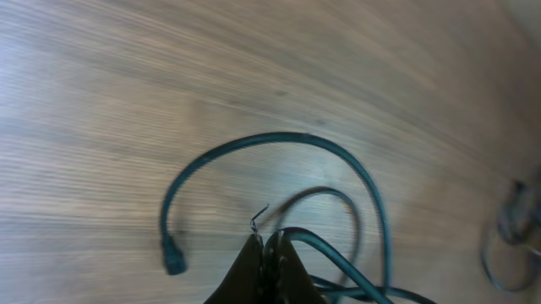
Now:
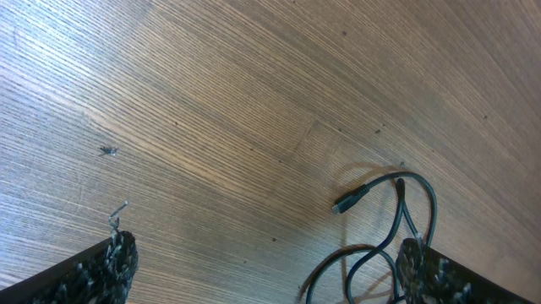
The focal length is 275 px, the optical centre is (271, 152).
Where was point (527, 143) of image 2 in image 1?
[446, 66]
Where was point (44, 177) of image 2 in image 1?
out of view
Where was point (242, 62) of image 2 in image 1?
[59, 46]
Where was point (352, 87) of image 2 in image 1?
[233, 47]
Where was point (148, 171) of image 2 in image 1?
out of view
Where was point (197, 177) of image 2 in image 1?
[50, 216]
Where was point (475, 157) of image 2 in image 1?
[399, 93]
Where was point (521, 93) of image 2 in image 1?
[429, 13]
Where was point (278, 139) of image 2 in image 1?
[153, 136]
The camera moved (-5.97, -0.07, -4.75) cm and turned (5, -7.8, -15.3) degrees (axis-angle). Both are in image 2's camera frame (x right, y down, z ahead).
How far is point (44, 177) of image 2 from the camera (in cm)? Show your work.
Same point in image 1: out of view, so can't triangulate
Estimated depth ≈ 19.5 cm
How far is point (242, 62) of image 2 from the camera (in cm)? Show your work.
Same point in image 1: (59, 46)
Lens distortion: small
With the camera's turn undone = (59, 46) rotated by (-5, 7.8, 15.3) degrees = (146, 38)
Shift in x = 146 - 242 = -96 px
Pixels from centre = 146 - 271 = -125 px
Depth = (focal length × move right - pixels from centre × move ahead) / shift = (275 × (-5.97) - (-125) × (-4.75)) / (-96) = (-1641.75 - 593.75) / (-96) = -2235.5 / (-96) = 23.3 cm
